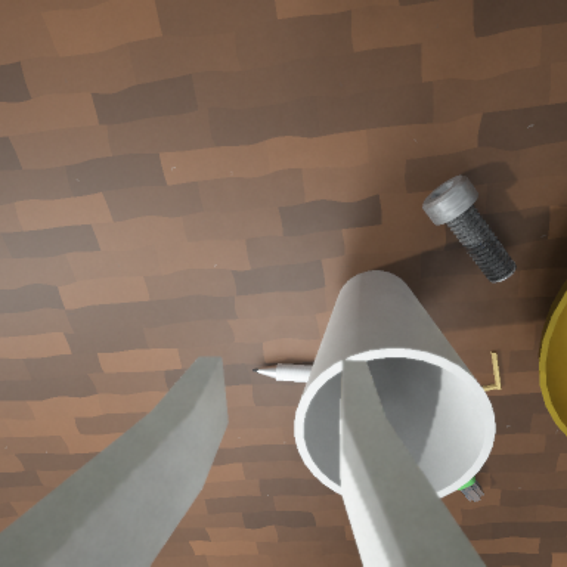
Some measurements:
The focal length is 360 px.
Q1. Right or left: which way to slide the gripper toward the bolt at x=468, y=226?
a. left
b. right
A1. b

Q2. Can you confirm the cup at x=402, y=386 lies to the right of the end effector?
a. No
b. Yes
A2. b

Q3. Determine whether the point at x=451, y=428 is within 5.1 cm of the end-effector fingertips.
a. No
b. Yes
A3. a

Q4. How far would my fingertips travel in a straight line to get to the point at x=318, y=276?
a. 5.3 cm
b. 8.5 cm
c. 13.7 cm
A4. c

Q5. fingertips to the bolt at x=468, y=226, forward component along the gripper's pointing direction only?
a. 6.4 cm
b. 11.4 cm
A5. b

